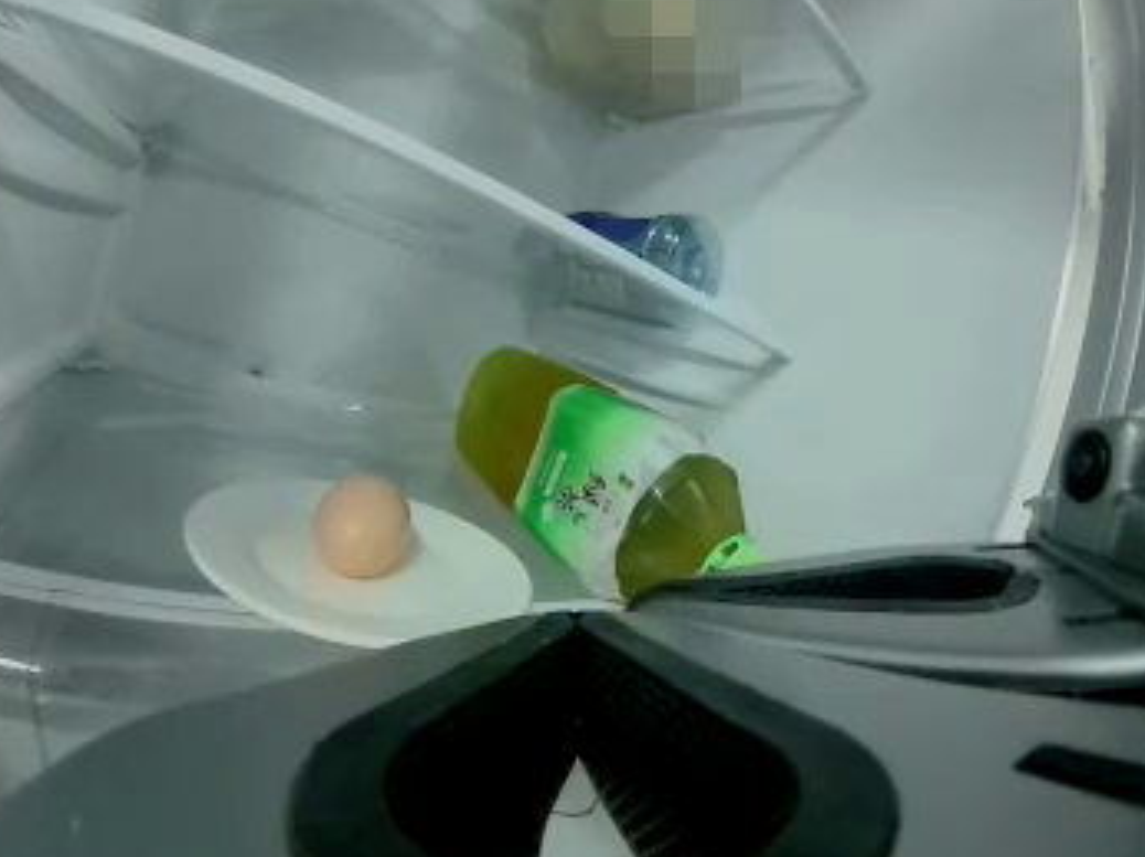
- Grasp planning: width of the egg in metres? Tell me briefly.
- Measured across, the egg comes to 0.040 m.
- distance from camera to the plate in metres? Tell me briefly.
- The plate is at a depth of 0.184 m.
